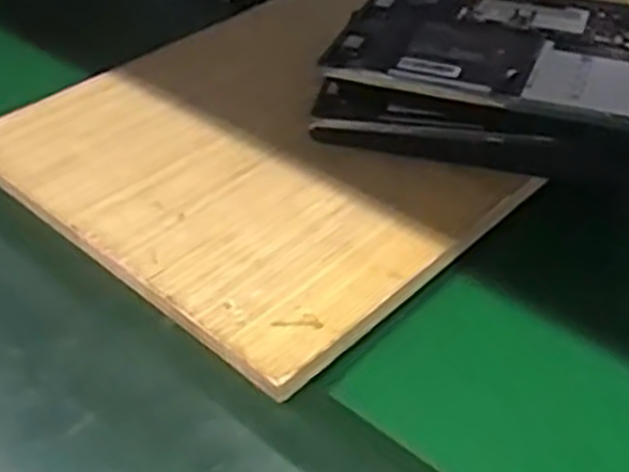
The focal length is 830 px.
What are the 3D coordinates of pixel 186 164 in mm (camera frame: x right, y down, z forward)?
(-88, -50, 583)

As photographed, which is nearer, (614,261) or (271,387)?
(271,387)

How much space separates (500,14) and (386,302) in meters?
0.267

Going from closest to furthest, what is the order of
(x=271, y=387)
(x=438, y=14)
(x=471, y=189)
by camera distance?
(x=271, y=387), (x=471, y=189), (x=438, y=14)

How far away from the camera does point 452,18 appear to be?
60.7 cm

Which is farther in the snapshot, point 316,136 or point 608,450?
point 316,136

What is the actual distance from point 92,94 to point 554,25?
35.8 cm

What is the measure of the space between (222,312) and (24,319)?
0.134 metres

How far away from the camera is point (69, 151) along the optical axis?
0.604 metres

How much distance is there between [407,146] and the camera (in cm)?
56.3

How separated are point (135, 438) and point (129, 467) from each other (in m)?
0.015

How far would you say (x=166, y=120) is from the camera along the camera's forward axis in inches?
24.68

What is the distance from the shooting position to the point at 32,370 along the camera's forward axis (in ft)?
1.602

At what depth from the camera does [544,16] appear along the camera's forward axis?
60.1cm

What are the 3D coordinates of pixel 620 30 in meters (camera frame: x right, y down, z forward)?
(0.223, -0.150, 0.577)

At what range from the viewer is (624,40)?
56.6cm

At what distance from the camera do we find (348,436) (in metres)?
0.427

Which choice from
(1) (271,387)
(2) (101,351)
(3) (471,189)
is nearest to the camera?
(1) (271,387)

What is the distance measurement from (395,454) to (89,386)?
17.3 cm

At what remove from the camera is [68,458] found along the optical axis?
439mm

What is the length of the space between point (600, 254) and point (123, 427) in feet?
1.104

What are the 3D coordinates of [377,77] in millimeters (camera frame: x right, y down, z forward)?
(42, -105, 539)
